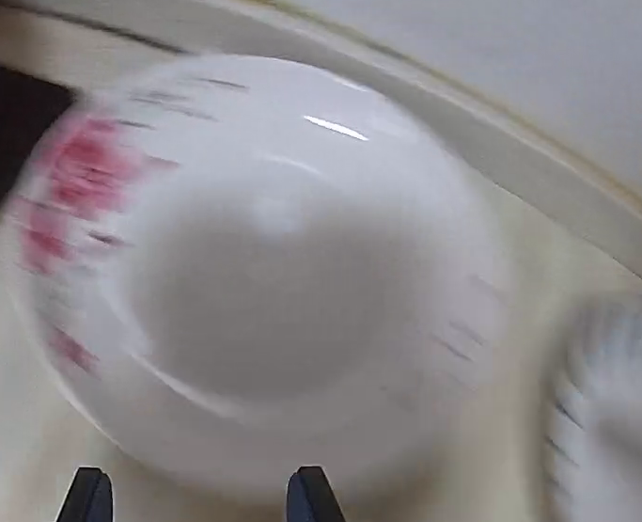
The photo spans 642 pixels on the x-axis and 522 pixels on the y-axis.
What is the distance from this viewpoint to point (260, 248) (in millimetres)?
267

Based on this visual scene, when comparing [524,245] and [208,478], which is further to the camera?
[524,245]

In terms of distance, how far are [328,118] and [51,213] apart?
15.5 cm

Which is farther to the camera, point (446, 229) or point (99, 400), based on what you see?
point (446, 229)

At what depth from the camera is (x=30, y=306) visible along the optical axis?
8.69 inches

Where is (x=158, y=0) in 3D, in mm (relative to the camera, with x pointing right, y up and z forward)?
(-92, 164, 324)

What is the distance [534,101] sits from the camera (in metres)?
0.324

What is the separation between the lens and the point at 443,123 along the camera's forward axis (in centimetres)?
34.3

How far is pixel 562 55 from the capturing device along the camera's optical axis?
0.963 feet

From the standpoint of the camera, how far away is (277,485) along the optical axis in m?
0.216

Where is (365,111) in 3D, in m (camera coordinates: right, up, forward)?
(0.026, 0.081, 0.309)

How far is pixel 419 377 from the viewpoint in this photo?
0.260 metres

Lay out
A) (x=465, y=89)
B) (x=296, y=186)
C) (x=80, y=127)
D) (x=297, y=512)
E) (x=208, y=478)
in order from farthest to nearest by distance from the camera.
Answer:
1. (x=465, y=89)
2. (x=296, y=186)
3. (x=80, y=127)
4. (x=208, y=478)
5. (x=297, y=512)

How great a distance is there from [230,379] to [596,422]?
19.9 cm

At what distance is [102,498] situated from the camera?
9.7cm

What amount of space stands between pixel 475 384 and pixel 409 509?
0.229 feet

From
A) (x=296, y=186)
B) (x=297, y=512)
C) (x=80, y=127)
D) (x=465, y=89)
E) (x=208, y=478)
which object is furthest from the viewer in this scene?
(x=465, y=89)

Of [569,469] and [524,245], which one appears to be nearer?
[569,469]

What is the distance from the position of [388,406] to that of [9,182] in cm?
20.4

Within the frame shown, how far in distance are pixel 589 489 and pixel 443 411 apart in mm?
98

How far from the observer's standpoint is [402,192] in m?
0.310

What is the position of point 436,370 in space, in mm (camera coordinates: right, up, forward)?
(55, -49, 265)

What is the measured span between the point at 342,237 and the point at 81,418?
148 mm
